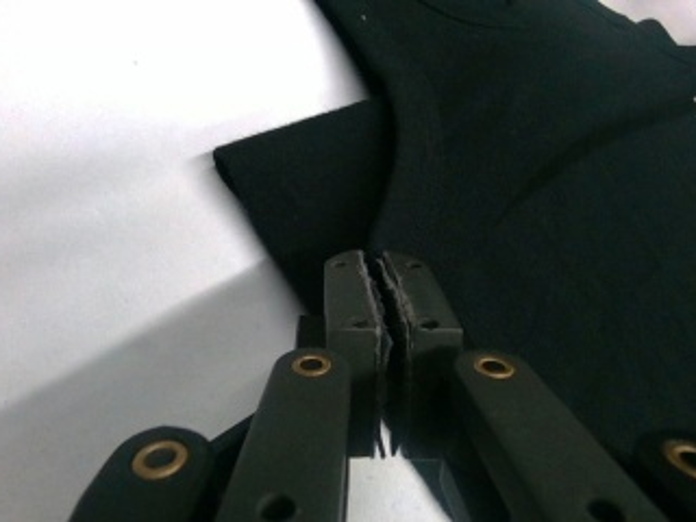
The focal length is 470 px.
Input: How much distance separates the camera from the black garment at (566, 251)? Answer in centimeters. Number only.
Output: 19.6
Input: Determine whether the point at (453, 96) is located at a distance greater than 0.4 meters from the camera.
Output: No
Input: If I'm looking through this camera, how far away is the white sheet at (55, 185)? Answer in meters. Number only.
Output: 0.107
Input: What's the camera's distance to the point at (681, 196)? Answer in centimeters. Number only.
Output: 27.5
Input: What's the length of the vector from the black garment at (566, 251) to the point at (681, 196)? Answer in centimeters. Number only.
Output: 13.3
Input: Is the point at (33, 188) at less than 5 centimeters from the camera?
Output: No
